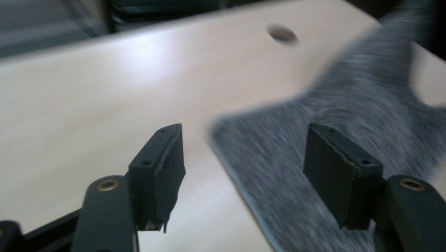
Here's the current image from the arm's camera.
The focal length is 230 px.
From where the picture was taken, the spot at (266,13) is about 40.7 centimetres away.
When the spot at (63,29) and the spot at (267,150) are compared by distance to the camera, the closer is the spot at (267,150).
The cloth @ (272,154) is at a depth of 23.2 centimetres.
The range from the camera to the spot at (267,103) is 27.3 centimetres.
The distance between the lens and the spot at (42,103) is 21.7 centimetres.
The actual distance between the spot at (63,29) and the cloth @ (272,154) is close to 154.0 centimetres.
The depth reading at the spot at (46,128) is 20.3 centimetres.
